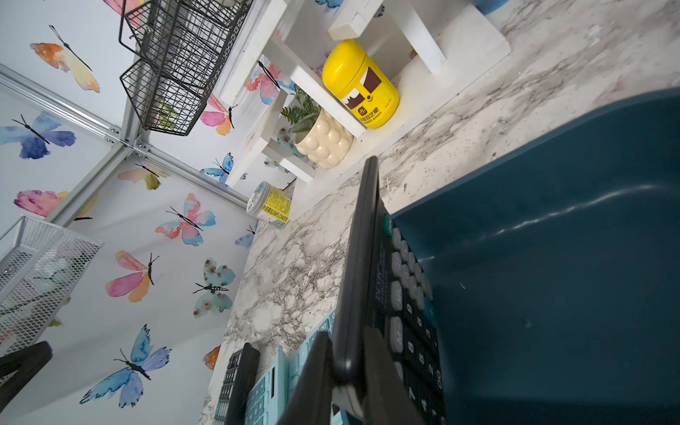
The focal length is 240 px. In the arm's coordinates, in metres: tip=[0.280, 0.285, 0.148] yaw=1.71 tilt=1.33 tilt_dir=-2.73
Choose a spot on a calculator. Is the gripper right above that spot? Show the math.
Calculator: at (386, 298)
Spot straight below the gripper: (491, 390)
Offset right in the picture: about 0.008 m, ignoring height (the point only appears left of the landing spot because of the viewpoint)
Offset up in the picture: about 0.022 m
Picture right, in the arm's axes = (cos(yaw), sin(yaw)) = (cos(1.71), sin(1.71)) = (-0.139, 0.990)
Picture up, in the arm's axes = (-sin(yaw), cos(yaw)) = (-0.990, -0.139)
Move = offset right * picture right + offset up * picture up = 0.008 * (-0.139, 0.990) + 0.022 * (-0.990, -0.139) = (-0.023, 0.005) m
New position = tip + move = (0.280, 0.285) + (-0.023, 0.005) = (0.257, 0.290) m
Distance to move = sqrt((-0.023)^2 + 0.005^2) = 0.024 m
Lined up (within 0.02 m)? 0.024 >= 0.02, so no
